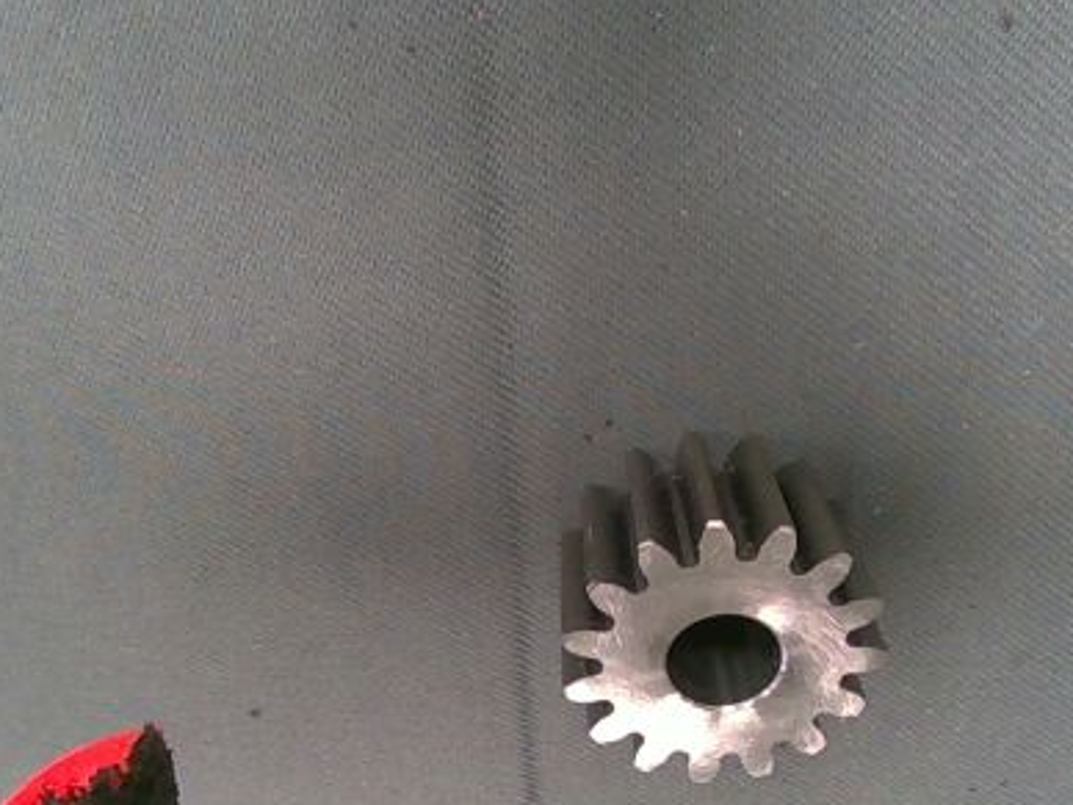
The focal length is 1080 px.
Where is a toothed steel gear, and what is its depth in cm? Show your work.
Position in the image: (712, 629)
Endpoints: (562, 608), (880, 608)
Size in pixels = 880 - 562 = 318 px
Physical size ≈ 3.9 cm
Depth = focal length · physical size / size in pixels = 1080 · 3.9 / 318 = 13.2 cm
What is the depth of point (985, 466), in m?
0.149
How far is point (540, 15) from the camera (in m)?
0.121
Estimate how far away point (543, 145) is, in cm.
12.9
